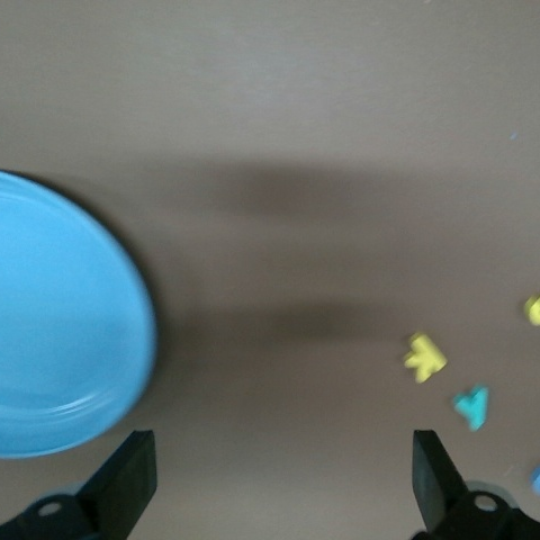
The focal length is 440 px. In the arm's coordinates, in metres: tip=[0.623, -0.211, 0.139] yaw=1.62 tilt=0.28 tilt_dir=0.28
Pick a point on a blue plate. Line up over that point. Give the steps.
Blue plate: pixel (53, 331)
Where the gripper would land: (283, 289)
Error right in the image ≈ -0.156 m
Error up in the image ≈ -0.019 m
Image right, in the arm's axes = (cos(yaw), sin(yaw)) = (cos(1.62), sin(1.62)) = (-0.049, 0.999)
Image up, in the arm's axes = (-sin(yaw), cos(yaw)) = (-0.999, -0.049)
Move = error right × image right + error up × image up = -0.156 × (-0.049, 0.999) + (-0.019) × (-0.999, -0.049) = (0.027, -0.155) m
Goal = tip + move = (0.623, -0.211) + (0.027, -0.155) = (0.650, -0.366) m
Distance to move = √(0.027² + (-0.155)²) = 0.157 m
Lined up already (within 0.02 m)? 0.157 ≥ 0.02, so no
